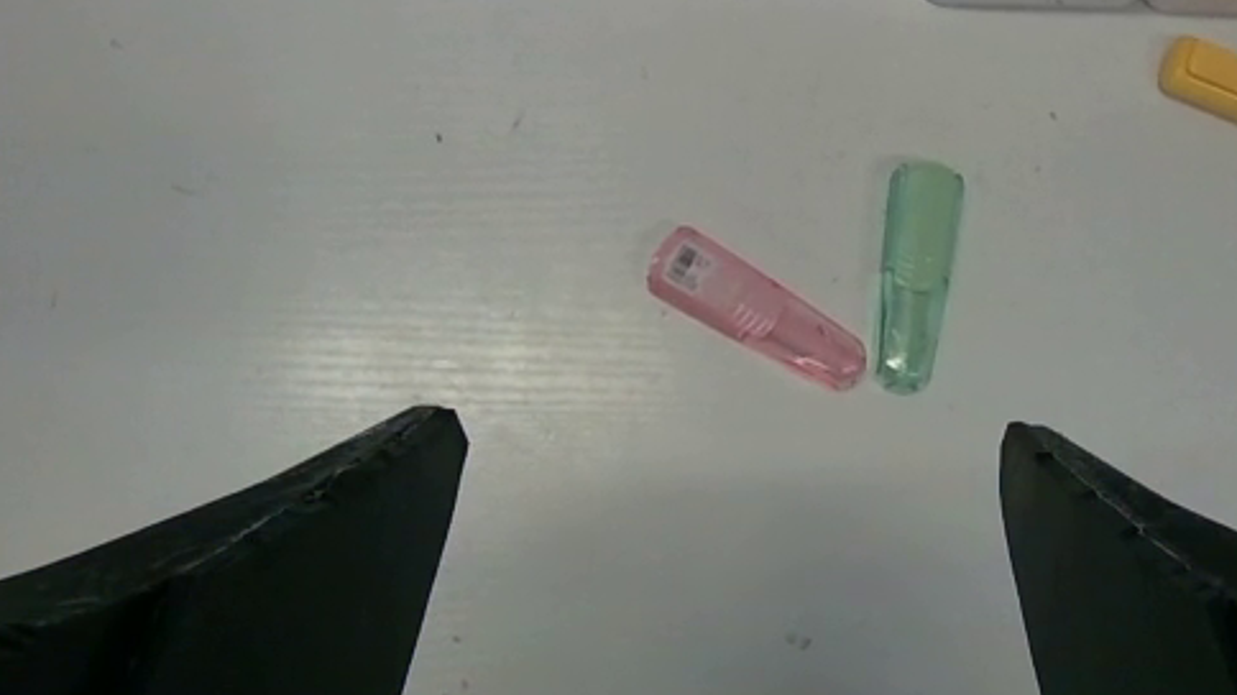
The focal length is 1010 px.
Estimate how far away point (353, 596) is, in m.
0.115
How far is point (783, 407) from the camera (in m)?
0.365
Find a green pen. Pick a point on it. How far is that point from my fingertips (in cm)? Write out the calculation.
Where the fingertips would meet: at (723, 441), depth: about 14.9 cm
Green pen: at (926, 192), depth: about 36.9 cm
Ahead = object depth - fingertip depth = 36.9 - 14.9 = 22.0 cm
Right of the fingertips: about 6.6 cm
Down from the fingertips: about -6.7 cm
Straight-line distance = sqrt(ahead^2 + right^2 + down^2) = sqrt(22.0^2 + 6.6^2 + (-6.7)^2) = 23.9 cm
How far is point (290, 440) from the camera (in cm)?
34.0
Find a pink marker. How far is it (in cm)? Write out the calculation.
Position in the image: (699, 279)
Edges: (658, 252), (862, 375)
Size in pixels = sqrt((862 - 658)^2 + (375 - 252)^2) = 238 px
Physical size: about 8.5 cm
Distance from the camera = focal length * physical size / size in pixels = 1010 * 8.5 / 238 = 36.1 cm
